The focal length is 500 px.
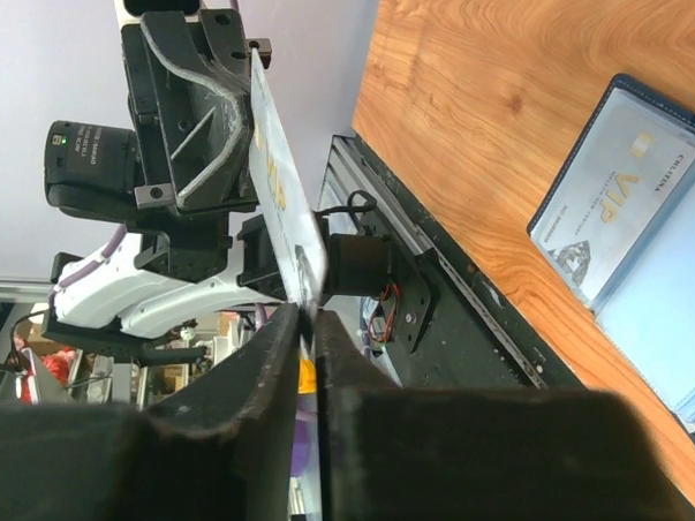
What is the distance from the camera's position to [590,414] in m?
0.035

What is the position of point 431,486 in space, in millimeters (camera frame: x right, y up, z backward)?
(5, -14, -30)

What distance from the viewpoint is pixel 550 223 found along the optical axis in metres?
0.289

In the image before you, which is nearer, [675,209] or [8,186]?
[675,209]

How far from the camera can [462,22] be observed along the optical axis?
1.373 ft

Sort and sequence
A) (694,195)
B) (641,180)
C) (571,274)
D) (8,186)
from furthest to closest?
(8,186)
(571,274)
(641,180)
(694,195)

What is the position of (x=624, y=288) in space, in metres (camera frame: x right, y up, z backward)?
(0.131, -0.013, -0.239)

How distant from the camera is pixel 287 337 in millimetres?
114

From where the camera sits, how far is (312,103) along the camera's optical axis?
70.3 cm

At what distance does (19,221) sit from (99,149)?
495 millimetres

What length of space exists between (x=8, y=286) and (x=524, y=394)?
0.864 m

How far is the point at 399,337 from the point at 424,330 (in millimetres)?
46

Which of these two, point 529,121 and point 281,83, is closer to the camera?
point 529,121

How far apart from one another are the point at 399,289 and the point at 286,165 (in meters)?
0.352

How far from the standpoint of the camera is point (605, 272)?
0.821 feet

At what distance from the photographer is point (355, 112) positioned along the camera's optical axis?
0.665m

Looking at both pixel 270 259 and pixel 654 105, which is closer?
pixel 654 105

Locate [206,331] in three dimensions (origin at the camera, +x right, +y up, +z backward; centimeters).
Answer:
(-44.5, -22.4, -154.8)

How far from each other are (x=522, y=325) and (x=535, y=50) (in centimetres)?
18.1

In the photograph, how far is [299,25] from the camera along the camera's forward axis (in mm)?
644

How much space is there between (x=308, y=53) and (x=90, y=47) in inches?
10.90

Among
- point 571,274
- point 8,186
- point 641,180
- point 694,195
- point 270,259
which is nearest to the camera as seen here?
point 694,195

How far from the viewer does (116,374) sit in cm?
81.9
